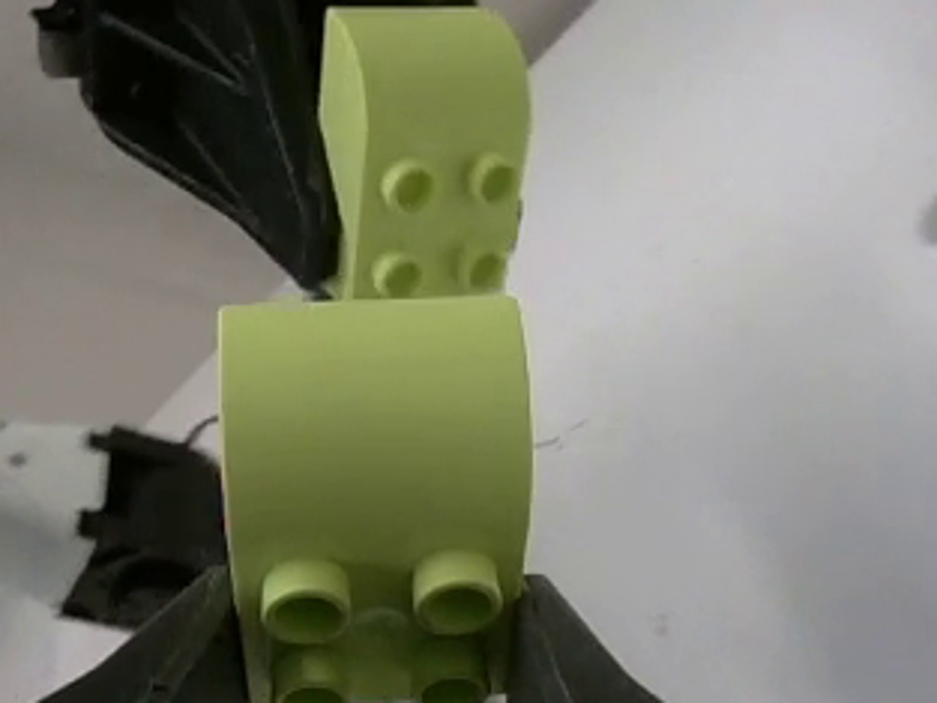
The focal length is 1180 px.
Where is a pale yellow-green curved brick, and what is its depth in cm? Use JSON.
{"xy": [375, 417], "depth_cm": 11.9}
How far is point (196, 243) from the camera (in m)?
0.78
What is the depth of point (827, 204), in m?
0.49
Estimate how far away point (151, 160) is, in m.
0.24
